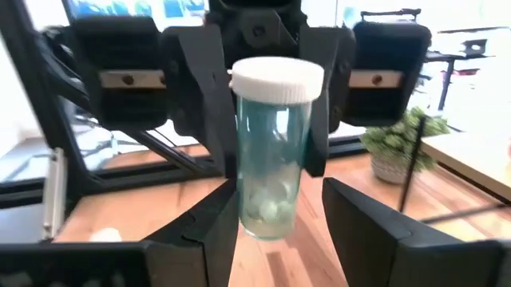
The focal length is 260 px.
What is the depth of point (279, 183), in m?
0.087
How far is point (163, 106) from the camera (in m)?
0.155
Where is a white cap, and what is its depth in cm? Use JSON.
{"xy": [274, 80], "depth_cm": 7.1}
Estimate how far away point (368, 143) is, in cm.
47.9
